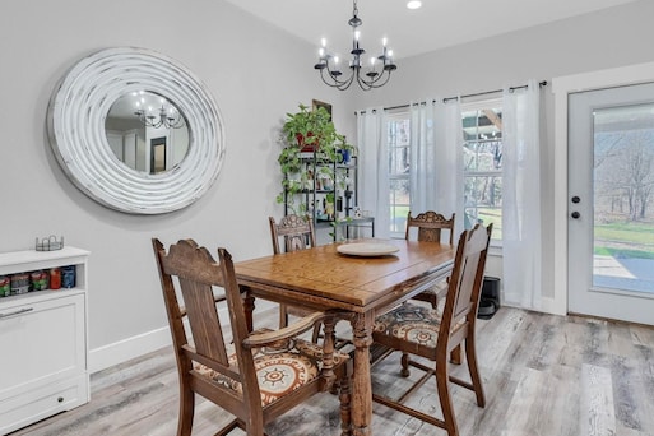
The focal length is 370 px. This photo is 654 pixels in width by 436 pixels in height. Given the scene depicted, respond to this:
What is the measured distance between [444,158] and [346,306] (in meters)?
2.85

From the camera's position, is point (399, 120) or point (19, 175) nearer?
point (19, 175)

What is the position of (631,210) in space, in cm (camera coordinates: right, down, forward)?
(253, -6, 295)

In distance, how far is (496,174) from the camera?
145 inches

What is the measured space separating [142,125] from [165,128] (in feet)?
0.52

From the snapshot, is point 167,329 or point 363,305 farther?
point 167,329

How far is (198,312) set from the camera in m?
1.31

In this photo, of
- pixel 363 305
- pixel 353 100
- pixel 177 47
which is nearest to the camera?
pixel 363 305

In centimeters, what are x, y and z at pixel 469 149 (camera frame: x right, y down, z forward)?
(152, -73, 382)

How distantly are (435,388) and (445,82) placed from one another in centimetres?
304

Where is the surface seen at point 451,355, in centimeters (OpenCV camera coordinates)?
(84, 91, 250)

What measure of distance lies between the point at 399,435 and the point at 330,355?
0.71 meters

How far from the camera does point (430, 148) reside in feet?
12.8

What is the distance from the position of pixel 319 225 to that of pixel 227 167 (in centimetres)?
121

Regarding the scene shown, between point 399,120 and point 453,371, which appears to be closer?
point 453,371

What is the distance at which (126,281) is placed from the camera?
2.61m

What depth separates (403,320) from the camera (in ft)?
6.41

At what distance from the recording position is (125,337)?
8.65ft

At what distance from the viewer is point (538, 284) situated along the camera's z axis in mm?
3365

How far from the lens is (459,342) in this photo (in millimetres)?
1855

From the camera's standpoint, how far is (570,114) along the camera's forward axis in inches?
124

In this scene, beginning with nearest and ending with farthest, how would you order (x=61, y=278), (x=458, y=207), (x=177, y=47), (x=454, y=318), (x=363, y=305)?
(x=363, y=305), (x=454, y=318), (x=61, y=278), (x=177, y=47), (x=458, y=207)

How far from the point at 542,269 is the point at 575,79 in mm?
1731
